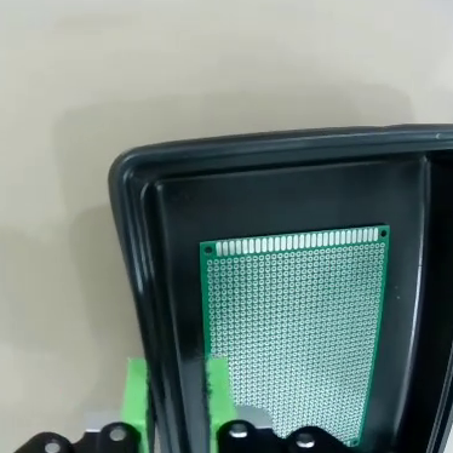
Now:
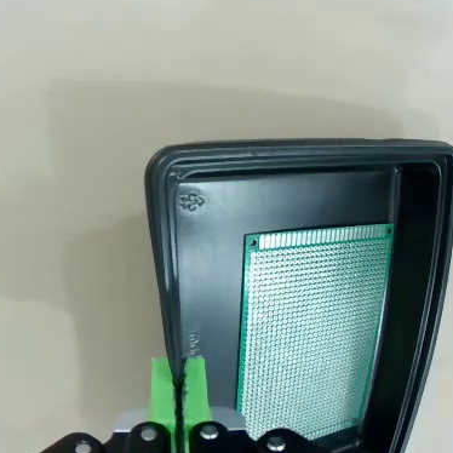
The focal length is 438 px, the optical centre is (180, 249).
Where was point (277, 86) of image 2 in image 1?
out of view
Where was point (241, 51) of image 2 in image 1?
out of view
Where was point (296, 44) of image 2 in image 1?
out of view
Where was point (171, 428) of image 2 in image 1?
on the gripper
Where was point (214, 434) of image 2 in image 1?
on the gripper
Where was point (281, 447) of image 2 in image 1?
on the gripper
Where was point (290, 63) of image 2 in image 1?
out of view
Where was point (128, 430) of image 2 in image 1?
on the gripper
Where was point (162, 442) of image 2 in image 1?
on the gripper
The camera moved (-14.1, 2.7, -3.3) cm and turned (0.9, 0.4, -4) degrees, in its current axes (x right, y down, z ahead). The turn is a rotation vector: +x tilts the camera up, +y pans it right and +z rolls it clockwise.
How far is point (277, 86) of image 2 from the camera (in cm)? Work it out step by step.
In image 1: out of view, so can't triangulate
Depth by eye ~ 17.2 cm
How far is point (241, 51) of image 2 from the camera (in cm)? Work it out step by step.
In image 1: out of view, so can't triangulate
Depth by eye ~ 16.6 cm
